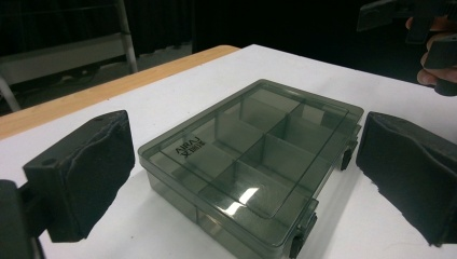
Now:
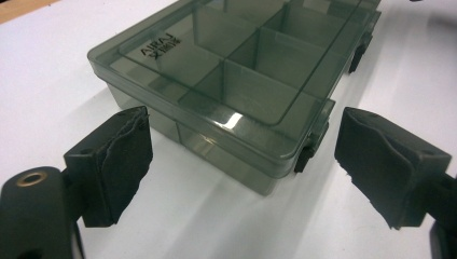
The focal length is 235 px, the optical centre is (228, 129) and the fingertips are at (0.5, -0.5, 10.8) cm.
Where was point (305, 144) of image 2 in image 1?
[294, 234]
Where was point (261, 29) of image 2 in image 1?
[266, 135]
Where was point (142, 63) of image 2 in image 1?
[176, 160]
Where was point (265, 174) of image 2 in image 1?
[262, 258]
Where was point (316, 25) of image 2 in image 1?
[309, 134]
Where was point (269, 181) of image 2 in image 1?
out of view
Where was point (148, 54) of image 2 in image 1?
[180, 153]
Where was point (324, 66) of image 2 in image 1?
[312, 171]
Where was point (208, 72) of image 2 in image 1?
[223, 170]
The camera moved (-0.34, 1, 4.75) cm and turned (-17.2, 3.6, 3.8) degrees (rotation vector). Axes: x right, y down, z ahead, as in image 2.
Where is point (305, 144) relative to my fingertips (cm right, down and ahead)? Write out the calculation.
Match in image 1: (294, 234)
Lens distortion: small
Corrected for the turn = (294, 234) rotated by (17.2, -3.6, -3.8) degrees = (278, 153)
Shift in x = 278 − 305 = -27 px
Pixels from centre = 278 − 228 = 50 px
Depth = (focal length × move right − pixels from centre × move ahead) ÷ shift = (235 × (-0.34) − 50 × 4.75) ÷ (-27) = (-79.9 − 237.5) ÷ (-27) = -317.4 ÷ (-27) = 11.8 cm
Right of the camera = (x − centre x) × depth ÷ focal length = (305 − 228) × 11.8 ÷ 235 = 3.9 cm
Down from the camera = (y − centre y) × depth ÷ focal length = (144 − 129) × 11.8 ÷ 235 = 0.8 cm
From the fingertips = (right, down, depth) − fingertips = (3.9, 0.8, 11.8) − (0.5, -0.5, 10.8) = (3.4, 1.3, 1.0) cm
Would the fingertips close on that exact spot? maybe
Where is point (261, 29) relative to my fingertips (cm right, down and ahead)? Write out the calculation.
Match in image 1: (266, 135)
Lens distortion: small
Corrected for the turn = (266, 135) rotated by (17.2, -3.6, -3.8) degrees = (250, 61)
Shift in y = 61 − 29 = 32 px
Pixels from centre = 61 − 129 = -68 px
Depth = (focal length × move down − pixels from centre × move ahead) ÷ shift = (235 × 1 − (-68) × 4.75) ÷ 32 = (235 − (-323)) ÷ 32 = 558 ÷ 32 = 17.4 cm
Right of the camera = (x − centre x) × depth ÷ focal length = (261 − 228) × 17.4 ÷ 235 = 2.4 cm
Down from the camera = (y − centre y) × depth ÷ focal length = (29 − 129) × 17.4 ÷ 235 = -7.4 cm
From the fingertips = (right, down, depth) − fingertips = (2.4, -7.4, 17.4) − (0.5, -0.5, 10.8) = (1.9, -6.9, 6.6) cm
Would the fingertips close on that exact spot? no
